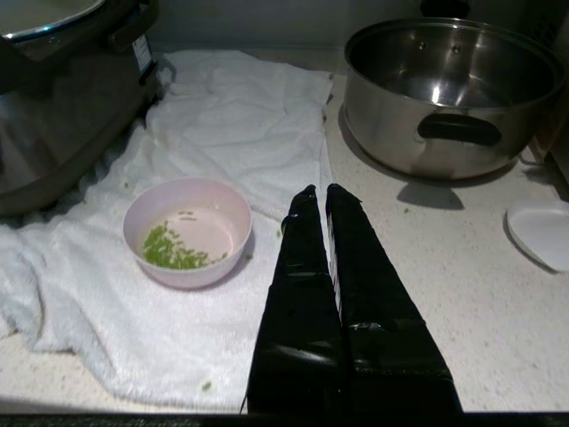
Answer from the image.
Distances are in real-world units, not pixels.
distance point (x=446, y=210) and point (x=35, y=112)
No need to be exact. 16 inches
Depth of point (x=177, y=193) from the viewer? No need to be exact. 15 inches
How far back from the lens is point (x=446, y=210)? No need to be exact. 16 inches
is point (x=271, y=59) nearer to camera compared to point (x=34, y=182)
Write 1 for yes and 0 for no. 0
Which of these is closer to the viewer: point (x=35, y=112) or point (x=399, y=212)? point (x=35, y=112)
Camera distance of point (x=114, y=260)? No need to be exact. 14 inches
